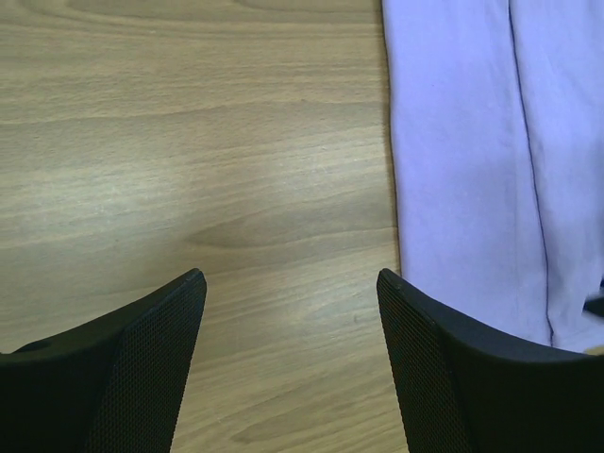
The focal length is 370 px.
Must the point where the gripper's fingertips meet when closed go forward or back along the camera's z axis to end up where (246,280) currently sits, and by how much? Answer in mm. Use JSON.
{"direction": "forward", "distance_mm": 94}

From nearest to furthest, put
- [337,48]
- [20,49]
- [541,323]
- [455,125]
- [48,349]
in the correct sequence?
[48,349] < [20,49] < [337,48] < [455,125] < [541,323]

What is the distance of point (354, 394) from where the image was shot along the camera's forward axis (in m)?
0.269

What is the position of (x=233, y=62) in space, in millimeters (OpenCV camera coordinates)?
(-46, -108, 237)

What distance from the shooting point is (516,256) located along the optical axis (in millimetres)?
309

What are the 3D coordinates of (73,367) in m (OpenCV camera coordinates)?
(-0.042, 0.025, 0.066)

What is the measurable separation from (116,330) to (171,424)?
4.6 cm

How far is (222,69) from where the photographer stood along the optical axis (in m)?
0.235

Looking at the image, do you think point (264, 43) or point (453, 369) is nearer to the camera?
point (453, 369)

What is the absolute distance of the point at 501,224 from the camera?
30.3cm

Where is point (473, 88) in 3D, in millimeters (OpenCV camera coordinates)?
(133, -112, 288)

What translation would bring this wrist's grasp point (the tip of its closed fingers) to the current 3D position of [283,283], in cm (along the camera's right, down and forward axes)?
(-0.8, 1.7, 10.2)

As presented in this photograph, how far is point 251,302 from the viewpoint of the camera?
0.802 feet

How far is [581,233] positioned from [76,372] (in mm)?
397

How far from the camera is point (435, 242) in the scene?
283 mm

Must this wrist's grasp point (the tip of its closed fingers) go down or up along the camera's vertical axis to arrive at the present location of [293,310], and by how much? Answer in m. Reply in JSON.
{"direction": "down", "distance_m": 0.036}

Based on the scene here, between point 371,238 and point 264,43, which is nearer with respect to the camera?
point 264,43

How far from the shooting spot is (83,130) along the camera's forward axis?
0.696ft

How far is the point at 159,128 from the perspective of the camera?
224 mm

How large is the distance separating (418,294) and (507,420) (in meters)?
0.054

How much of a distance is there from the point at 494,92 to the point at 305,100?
160mm

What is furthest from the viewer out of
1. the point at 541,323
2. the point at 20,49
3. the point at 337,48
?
the point at 541,323

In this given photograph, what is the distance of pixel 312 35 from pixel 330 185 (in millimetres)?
103

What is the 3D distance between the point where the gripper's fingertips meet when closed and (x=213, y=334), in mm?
113

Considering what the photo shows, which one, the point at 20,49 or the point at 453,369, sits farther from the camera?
the point at 20,49

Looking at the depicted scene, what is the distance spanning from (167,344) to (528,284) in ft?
1.019

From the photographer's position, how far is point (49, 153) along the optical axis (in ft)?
0.680
